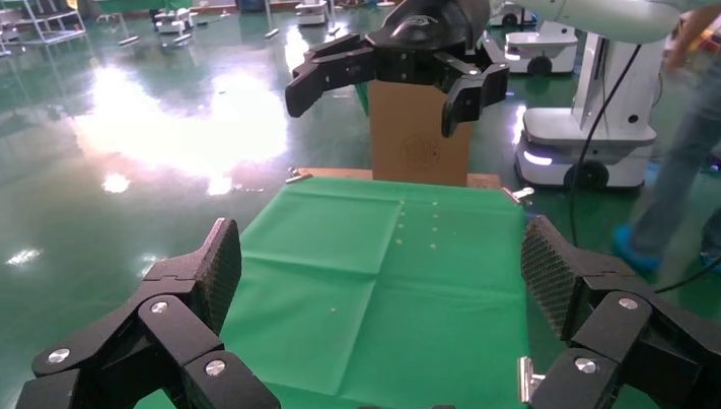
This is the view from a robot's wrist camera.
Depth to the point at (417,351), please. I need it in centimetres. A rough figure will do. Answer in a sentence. That's 68 cm.
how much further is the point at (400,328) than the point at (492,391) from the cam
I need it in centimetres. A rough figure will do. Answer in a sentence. That's about 10 cm.
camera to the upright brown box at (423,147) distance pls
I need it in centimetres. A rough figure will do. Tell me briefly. Close to 179 cm.
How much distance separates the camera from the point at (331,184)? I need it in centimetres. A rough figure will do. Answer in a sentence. It's about 113 cm away.
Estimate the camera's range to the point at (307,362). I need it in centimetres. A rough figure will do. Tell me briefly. Somewhere near 66 cm.
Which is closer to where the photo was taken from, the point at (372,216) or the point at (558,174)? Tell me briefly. Looks like the point at (372,216).
